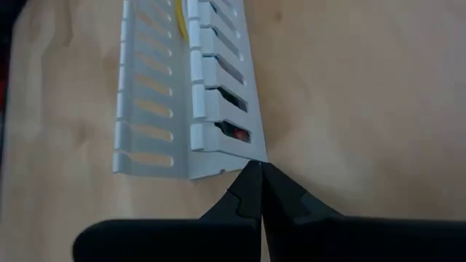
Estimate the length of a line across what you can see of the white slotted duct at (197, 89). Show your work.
Real span ≈ 6.7 cm
Edge pixels: (119, 89), (255, 89)
Span in the image = 255 - 119 = 136 px
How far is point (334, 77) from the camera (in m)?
0.107
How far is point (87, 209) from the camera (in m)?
0.197
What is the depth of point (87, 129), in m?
0.229
